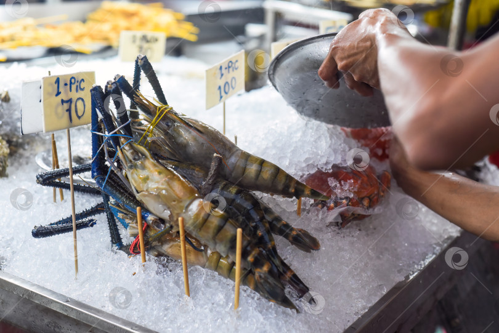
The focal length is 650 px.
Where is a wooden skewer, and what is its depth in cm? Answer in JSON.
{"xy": [72, 204], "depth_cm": 71.9}
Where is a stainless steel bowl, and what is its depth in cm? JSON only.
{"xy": [316, 93], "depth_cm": 78.5}
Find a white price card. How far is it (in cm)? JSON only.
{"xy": [66, 100], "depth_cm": 73.0}
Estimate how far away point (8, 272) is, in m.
0.746
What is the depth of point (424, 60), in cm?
53.2
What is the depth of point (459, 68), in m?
0.516
